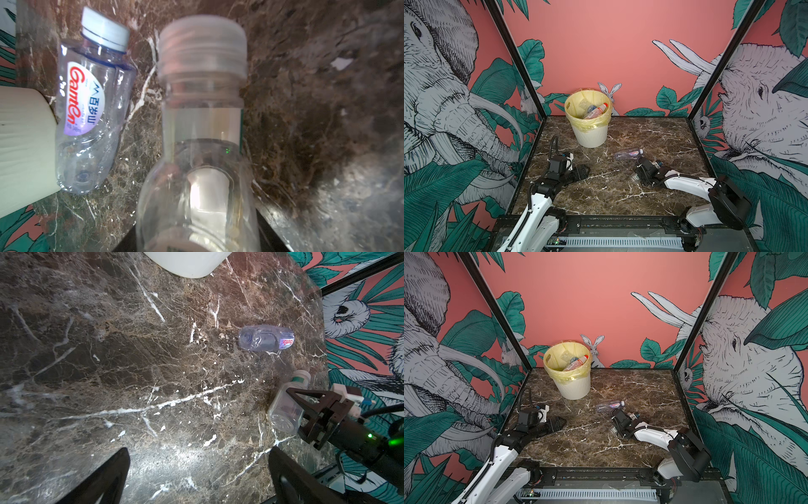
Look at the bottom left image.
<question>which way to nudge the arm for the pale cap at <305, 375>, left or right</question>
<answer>right</answer>
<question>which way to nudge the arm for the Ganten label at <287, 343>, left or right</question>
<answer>right</answer>
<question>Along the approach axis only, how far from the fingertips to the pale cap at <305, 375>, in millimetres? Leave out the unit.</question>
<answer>261</answer>
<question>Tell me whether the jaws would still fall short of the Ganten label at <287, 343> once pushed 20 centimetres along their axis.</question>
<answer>yes</answer>
